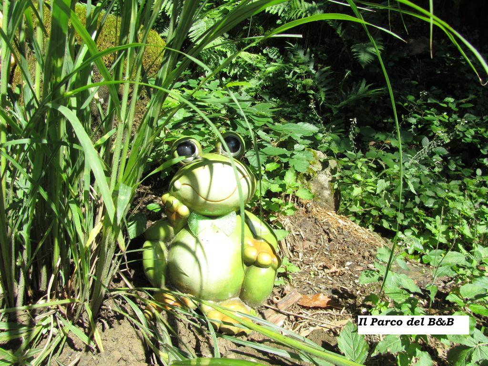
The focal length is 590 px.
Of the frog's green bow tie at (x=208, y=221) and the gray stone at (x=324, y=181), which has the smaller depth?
frog's green bow tie
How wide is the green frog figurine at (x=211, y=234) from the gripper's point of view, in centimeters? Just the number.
20
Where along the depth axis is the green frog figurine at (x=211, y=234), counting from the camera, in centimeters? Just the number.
94
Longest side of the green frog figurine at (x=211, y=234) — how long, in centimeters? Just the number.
31
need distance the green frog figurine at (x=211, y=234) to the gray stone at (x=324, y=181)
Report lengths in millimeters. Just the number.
533
